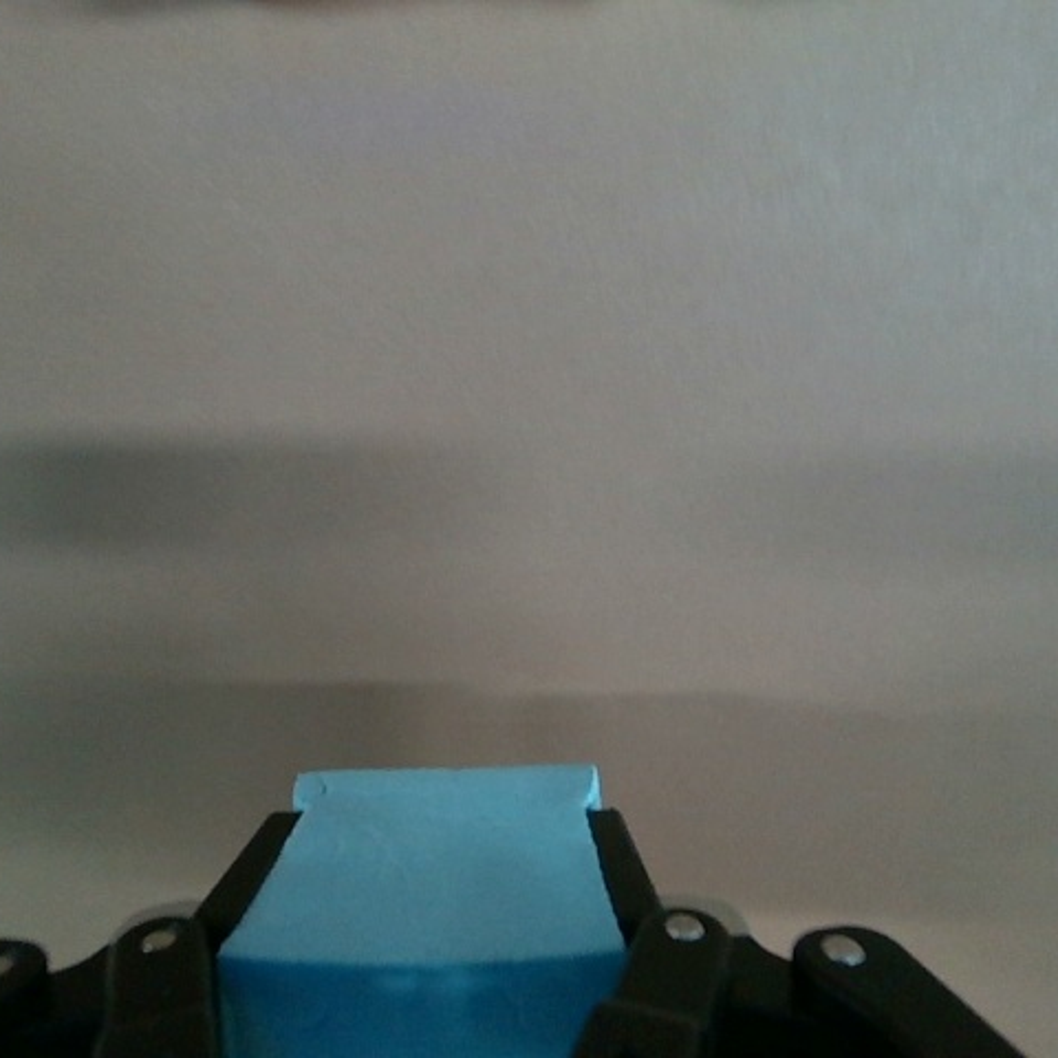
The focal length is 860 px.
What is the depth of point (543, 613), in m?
0.244
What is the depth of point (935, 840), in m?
0.251
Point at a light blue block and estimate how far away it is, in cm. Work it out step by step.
Location: (430, 915)
Edge pixels: (247, 912), (611, 912)
Apparent size = 611 − 247 = 364 px
Real size ≈ 5.1 cm
Depth = focal length × real size ÷ apparent size = 860 × 5.1 ÷ 364 = 12.0 cm
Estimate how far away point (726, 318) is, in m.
0.221
